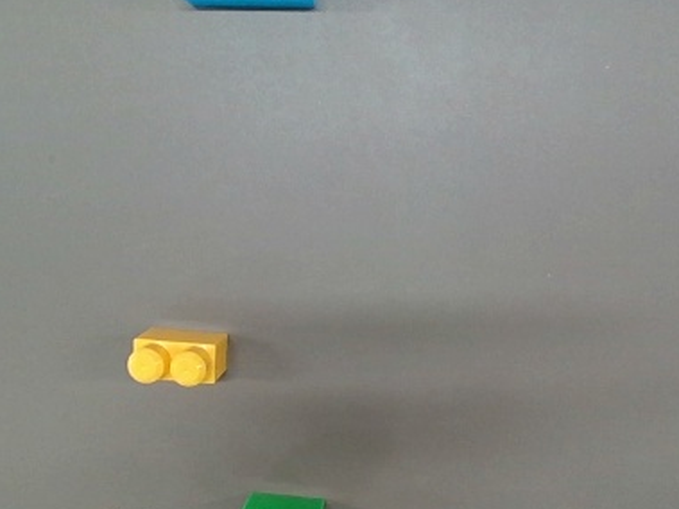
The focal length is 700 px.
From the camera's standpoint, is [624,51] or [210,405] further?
[210,405]

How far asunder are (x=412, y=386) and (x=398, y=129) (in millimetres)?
205

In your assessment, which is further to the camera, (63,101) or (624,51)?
(63,101)

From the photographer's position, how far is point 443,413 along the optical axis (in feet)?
1.84

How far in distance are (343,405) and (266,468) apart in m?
0.08

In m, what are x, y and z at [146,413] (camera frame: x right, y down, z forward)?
(-0.157, 0.130, 0.580)

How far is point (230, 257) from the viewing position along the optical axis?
22.01 inches

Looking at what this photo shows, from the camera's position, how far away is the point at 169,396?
577 millimetres

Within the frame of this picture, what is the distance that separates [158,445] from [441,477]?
0.23m

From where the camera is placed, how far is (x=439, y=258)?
54.6cm

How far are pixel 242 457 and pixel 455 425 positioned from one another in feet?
0.58

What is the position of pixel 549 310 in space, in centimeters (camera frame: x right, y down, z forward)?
(16.8, 4.5, 54.4)

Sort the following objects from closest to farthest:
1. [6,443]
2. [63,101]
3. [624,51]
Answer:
[624,51]
[63,101]
[6,443]

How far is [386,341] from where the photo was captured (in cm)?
55.7

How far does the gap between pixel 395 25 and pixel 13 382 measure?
1.367ft

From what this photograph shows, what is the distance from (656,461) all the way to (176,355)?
39.6cm

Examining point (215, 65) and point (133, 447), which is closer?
point (215, 65)

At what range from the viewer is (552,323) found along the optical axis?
21.45 inches

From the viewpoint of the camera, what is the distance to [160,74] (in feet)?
1.79

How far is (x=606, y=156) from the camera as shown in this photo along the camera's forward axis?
0.53 m

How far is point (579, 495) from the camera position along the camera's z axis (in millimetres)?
560

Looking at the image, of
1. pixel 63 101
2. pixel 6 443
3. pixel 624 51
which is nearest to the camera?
pixel 624 51

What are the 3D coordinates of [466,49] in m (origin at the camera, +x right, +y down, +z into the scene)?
(0.097, -0.156, 0.526)
